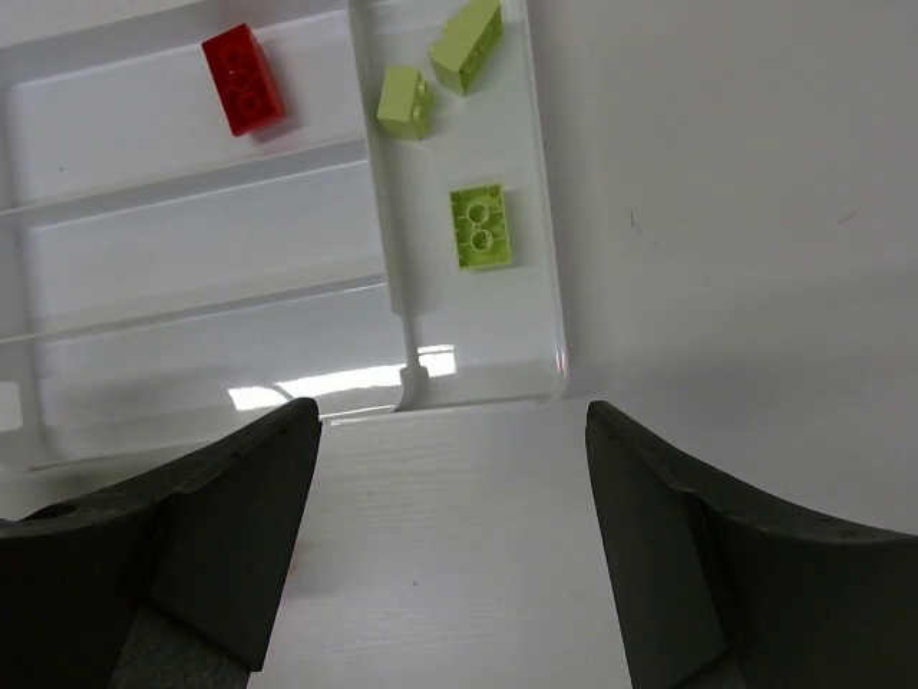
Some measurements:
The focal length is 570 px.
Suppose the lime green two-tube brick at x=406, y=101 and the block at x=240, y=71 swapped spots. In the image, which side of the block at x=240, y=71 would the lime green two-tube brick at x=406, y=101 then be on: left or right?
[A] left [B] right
A
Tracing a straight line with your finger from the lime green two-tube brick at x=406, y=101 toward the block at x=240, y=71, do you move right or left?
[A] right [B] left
B
